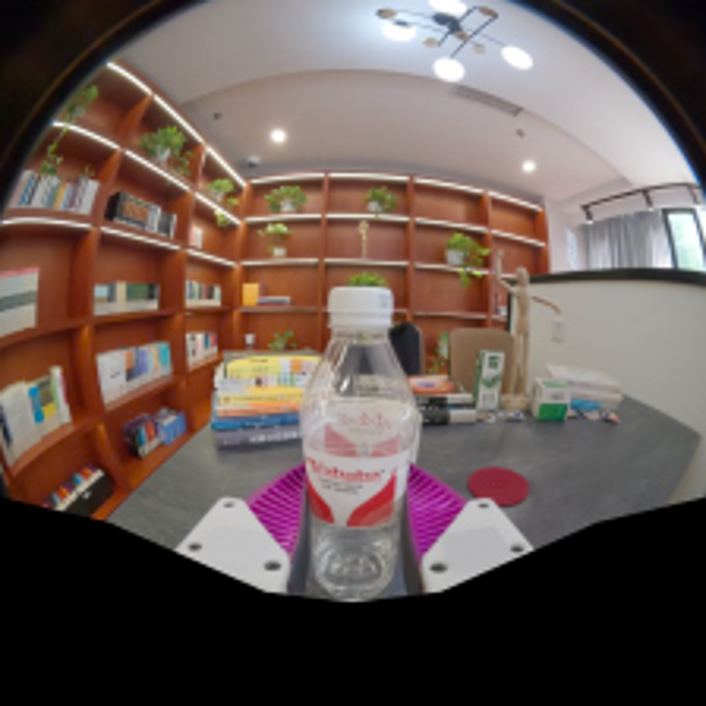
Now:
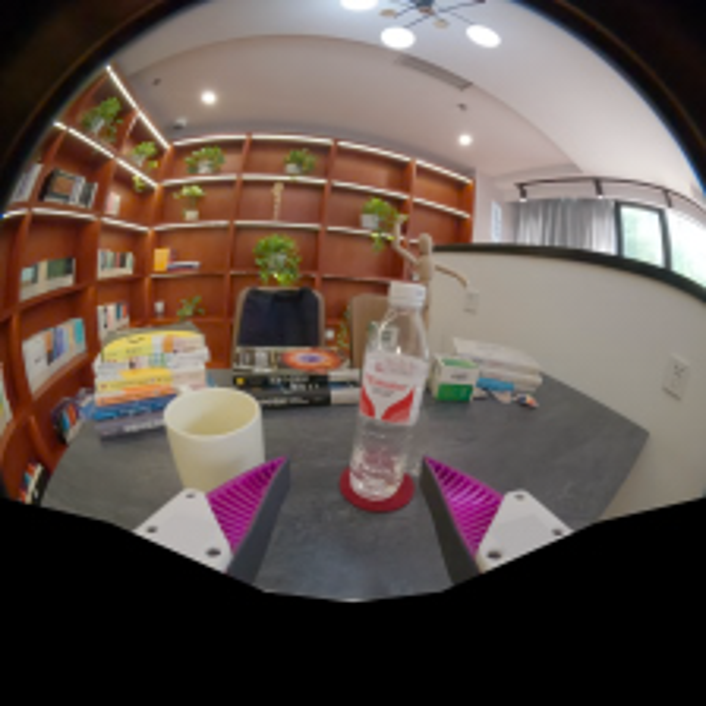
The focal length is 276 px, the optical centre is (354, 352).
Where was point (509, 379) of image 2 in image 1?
[595, 399]
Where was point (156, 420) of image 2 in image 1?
[285, 433]
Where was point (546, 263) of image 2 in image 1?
[619, 285]
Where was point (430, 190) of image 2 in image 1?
[506, 222]
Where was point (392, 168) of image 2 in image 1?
[468, 202]
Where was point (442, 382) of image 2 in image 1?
[543, 403]
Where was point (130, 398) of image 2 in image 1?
[257, 412]
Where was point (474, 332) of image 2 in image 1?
[561, 360]
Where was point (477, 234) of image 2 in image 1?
[555, 263]
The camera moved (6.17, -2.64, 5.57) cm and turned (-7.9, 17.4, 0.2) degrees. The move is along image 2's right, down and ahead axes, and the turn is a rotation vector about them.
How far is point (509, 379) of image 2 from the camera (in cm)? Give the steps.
In image 1: (595, 399)
Lens distortion: too large to triangulate
Estimated depth ≈ 57.9 cm
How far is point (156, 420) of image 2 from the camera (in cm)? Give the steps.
In image 1: (285, 433)
Lens distortion: too large to triangulate
Estimated depth ≈ 31.0 cm
